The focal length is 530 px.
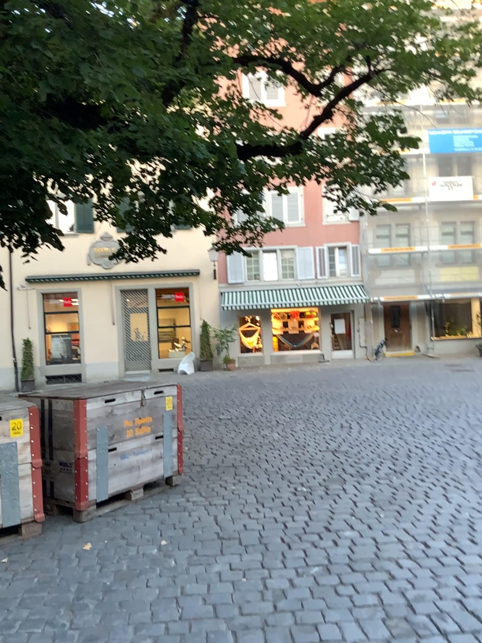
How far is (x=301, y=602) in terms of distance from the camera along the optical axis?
2.77 metres

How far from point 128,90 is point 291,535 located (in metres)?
3.19

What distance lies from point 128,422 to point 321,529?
6.12ft

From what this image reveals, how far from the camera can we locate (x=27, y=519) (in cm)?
380

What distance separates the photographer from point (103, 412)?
4.34 meters

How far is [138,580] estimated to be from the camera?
3.06 metres

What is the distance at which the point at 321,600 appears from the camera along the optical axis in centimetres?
278

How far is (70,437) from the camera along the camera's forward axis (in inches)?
166

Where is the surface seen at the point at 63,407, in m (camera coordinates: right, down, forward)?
(-1.42, 0.74, 4.27)

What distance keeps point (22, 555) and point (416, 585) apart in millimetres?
2443

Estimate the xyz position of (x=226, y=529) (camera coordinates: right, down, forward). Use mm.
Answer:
(-98, 1516, 3746)

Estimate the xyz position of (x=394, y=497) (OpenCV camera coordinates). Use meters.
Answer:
(1.23, 1.46, 4.25)

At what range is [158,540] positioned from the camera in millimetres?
3605

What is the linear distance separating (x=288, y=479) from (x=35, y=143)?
351cm

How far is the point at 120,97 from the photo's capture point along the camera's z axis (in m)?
3.61

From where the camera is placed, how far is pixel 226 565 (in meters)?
3.21
